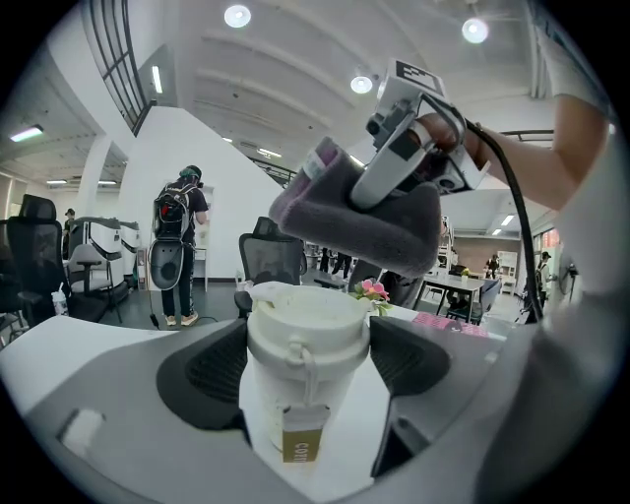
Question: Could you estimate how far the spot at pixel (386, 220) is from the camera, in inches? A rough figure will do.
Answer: Approximately 4 in.

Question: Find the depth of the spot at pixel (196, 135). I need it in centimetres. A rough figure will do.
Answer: Looks like 209 cm.

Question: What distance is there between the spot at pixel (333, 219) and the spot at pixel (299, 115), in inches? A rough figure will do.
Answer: ~283 in

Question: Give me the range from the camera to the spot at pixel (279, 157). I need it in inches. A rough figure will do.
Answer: Roughly 290 in from the viewpoint.

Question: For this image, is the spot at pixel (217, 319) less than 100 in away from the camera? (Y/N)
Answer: Y.

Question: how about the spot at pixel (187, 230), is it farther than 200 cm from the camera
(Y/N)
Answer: N.

